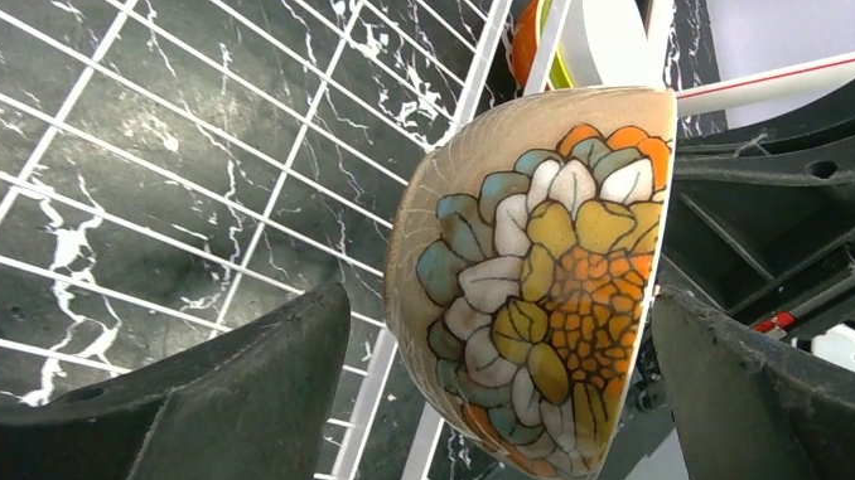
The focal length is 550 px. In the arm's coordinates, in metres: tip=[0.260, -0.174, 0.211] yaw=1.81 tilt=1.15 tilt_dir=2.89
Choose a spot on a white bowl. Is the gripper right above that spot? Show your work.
White bowl: at (604, 47)
Where the gripper would land: (231, 274)
Error right in the image ≈ 0.203 m
Error up in the image ≈ 0.151 m
Image right, in the arm's axes = (cos(yaw), sin(yaw)) = (cos(1.81), sin(1.81)) = (-0.237, 0.972)
Image up, in the arm's axes = (-sin(yaw), cos(yaw)) = (-0.972, -0.237)
Move = error right × image right + error up × image up = 0.203 × (-0.237, 0.972) + 0.151 × (-0.972, -0.237) = (-0.195, 0.162) m
Goal = tip + move = (0.260, -0.174) + (-0.195, 0.162) = (0.065, -0.012) m
Length of the move = √((-0.195)² + 0.162²) = 0.254 m
Lined up (within 0.02 m)? 0.254 ≥ 0.02, so no
